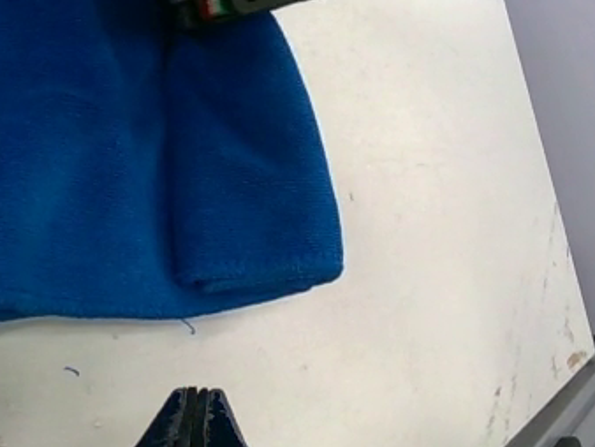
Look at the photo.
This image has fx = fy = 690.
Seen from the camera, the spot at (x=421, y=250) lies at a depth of 38.4 cm.
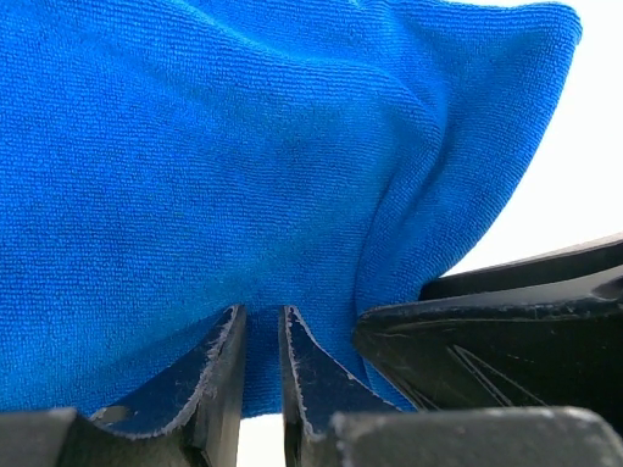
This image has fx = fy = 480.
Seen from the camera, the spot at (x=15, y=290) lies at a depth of 11.2 cm.
